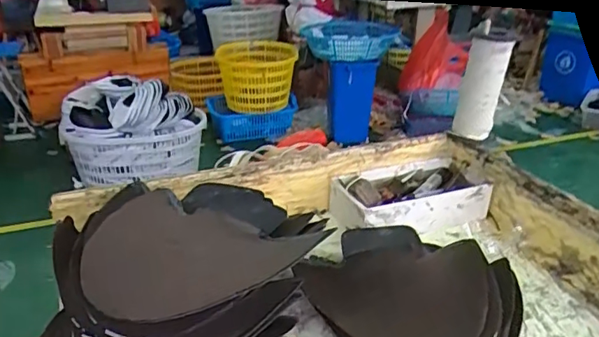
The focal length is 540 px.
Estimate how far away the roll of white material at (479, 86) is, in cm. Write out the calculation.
Endpoints: (493, 33), (465, 138)
Physical size ≈ 14.2 cm
Size in the image = √((493 − 465)² + (138 − 33)²) = 109 px
Distance = focal length × physical size / size in the image = 540 × 14.2 / 109 = 70.3 cm
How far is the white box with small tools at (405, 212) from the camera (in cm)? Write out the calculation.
Endpoints: (330, 214), (492, 185)
Physical size ≈ 21.3 cm
Size in the image = √((492 − 330)² + (214 − 185)²) = 165 px
Distance = focal length × physical size / size in the image = 540 × 21.3 / 165 = 69.7 cm
